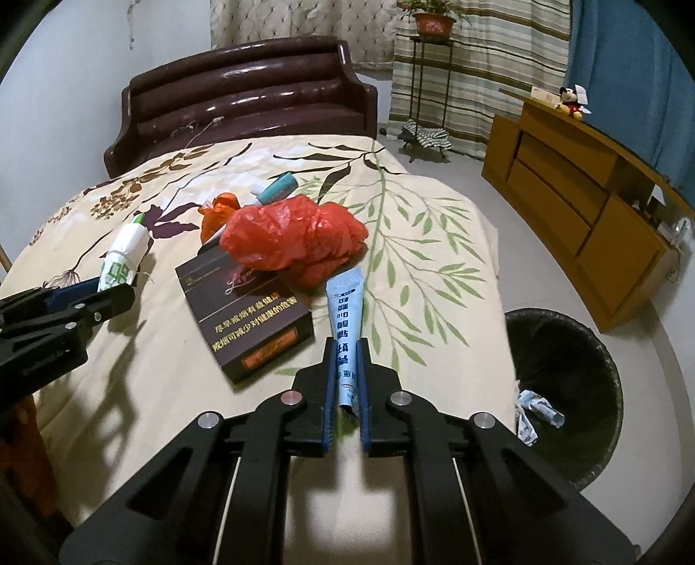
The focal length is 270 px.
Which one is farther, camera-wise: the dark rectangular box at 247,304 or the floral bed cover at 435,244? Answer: the floral bed cover
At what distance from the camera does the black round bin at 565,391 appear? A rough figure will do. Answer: 27 centimeters
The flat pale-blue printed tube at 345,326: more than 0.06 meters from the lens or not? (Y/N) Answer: Y
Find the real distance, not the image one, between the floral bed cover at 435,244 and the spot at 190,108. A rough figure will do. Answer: 220 centimeters
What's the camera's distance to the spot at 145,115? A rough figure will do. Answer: 133 centimeters
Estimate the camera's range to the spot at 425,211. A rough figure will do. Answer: 23 centimeters
